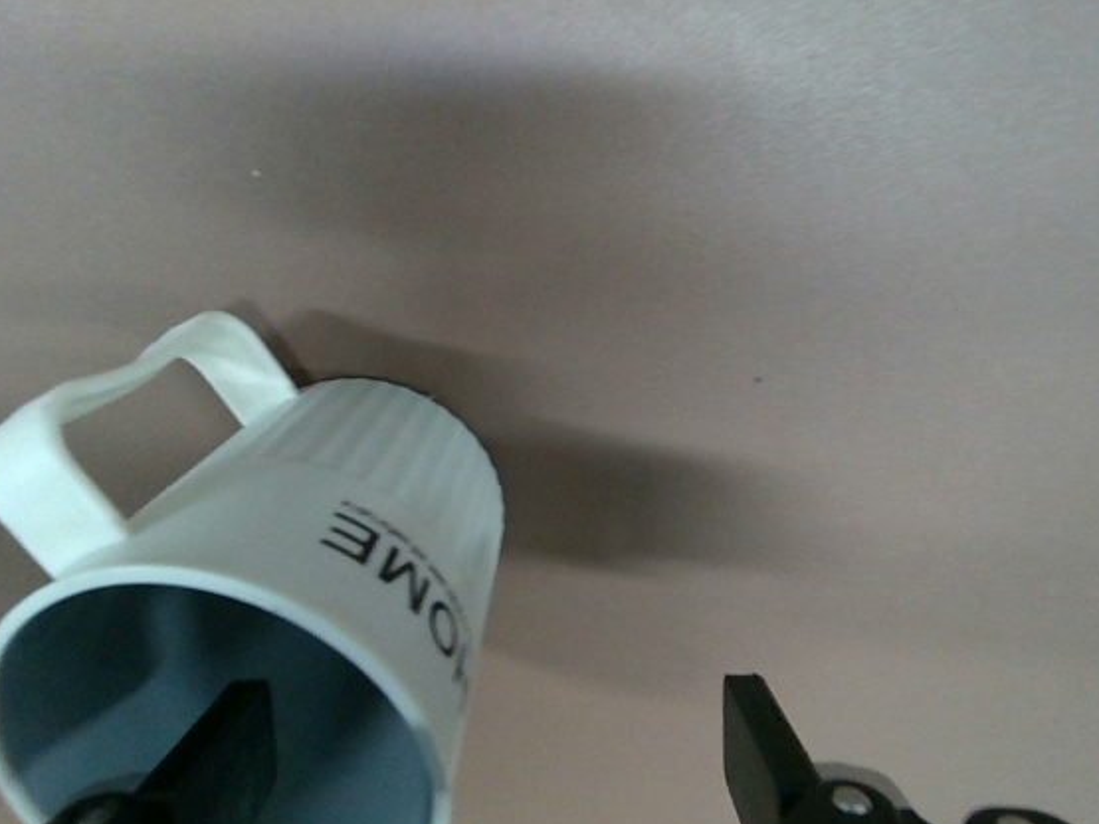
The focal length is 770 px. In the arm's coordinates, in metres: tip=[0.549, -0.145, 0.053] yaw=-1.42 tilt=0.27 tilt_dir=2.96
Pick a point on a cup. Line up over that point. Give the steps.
Cup: pixel (319, 559)
Spot straight below the gripper: (530, 539)
Error right in the image ≈ -0.027 m
Error up in the image ≈ 0.043 m (measured in the arm's xy plane; from this camera angle, the point appears below the landing spot)
Image right, in the arm's axes = (cos(yaw), sin(yaw)) = (cos(-1.42), sin(-1.42)) = (0.150, -0.989)
Image up, in the arm's axes = (-sin(yaw), cos(yaw)) = (0.989, 0.150)
Move = error right × image right + error up × image up = -0.027 × (0.150, -0.989) + 0.043 × (0.989, 0.150) = (0.038, 0.033) m
Goal = tip + move = (0.549, -0.145) + (0.038, 0.033) = (0.587, -0.112) m
Length of the move = √(0.038² + 0.033²) = 0.050 m
Lined up to begin with (within 0.02 m)? 0.050 ≥ 0.02, so no
